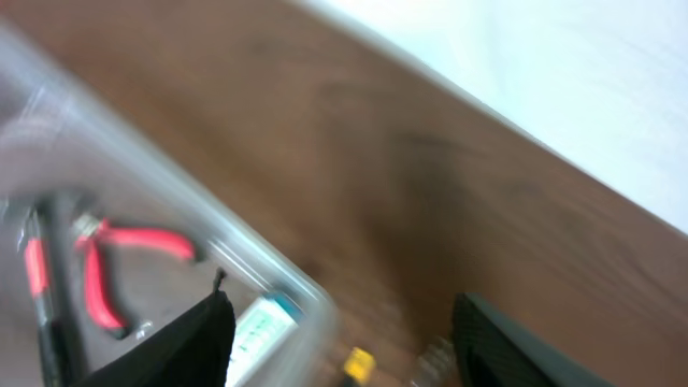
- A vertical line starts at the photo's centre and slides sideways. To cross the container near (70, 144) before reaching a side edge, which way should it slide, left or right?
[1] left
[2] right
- 1
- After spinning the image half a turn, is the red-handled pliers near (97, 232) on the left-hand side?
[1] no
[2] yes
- 1
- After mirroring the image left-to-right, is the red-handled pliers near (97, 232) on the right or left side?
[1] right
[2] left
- 1
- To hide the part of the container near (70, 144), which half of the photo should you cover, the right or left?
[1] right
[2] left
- 2
